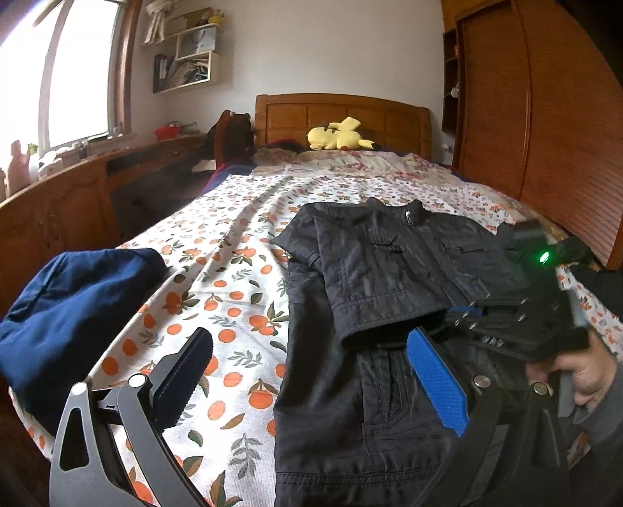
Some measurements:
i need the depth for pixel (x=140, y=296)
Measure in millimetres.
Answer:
Roughly 276 mm.
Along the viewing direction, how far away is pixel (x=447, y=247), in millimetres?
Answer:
Maybe 468 mm.
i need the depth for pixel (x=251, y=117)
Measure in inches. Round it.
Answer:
Roughly 68 in.
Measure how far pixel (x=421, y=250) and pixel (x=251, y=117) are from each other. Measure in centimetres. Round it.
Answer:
They're about 188 cm apart.
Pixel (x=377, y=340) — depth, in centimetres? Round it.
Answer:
The depth is 25 cm.
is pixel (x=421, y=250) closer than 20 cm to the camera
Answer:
no
